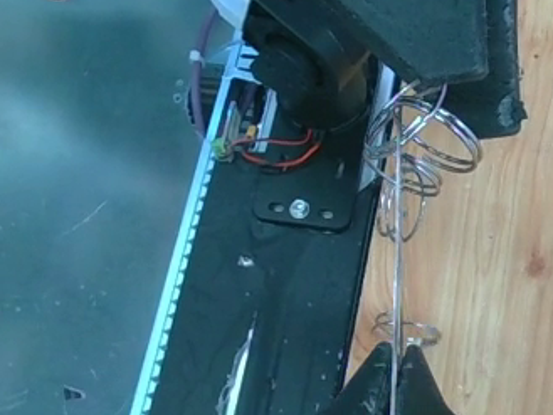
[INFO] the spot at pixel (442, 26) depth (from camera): 13.0 centimeters
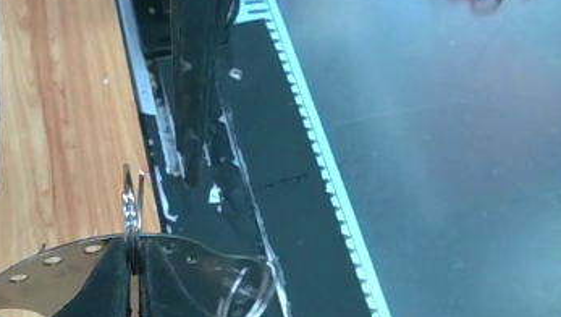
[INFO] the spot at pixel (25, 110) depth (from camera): 49.3 centimeters
